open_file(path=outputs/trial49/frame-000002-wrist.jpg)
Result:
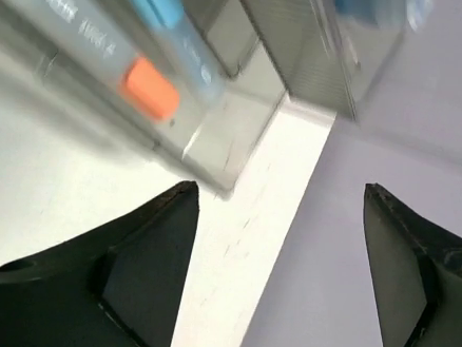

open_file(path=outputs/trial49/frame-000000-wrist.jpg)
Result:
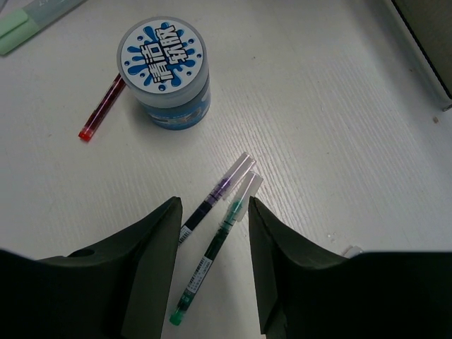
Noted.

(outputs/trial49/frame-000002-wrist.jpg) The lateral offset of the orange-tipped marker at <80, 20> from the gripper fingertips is 8.8 cm left.
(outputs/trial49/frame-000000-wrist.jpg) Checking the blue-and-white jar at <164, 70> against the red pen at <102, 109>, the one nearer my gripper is the blue-and-white jar.
